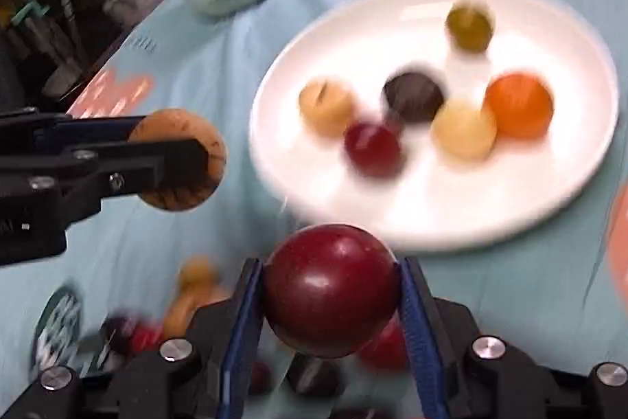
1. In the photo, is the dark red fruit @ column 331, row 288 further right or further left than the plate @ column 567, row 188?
Left.
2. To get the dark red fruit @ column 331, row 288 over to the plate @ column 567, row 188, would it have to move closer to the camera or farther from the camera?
Farther.
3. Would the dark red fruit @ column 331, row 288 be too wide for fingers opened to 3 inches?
No.
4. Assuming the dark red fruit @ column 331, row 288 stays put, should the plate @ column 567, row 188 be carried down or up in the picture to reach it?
Down.
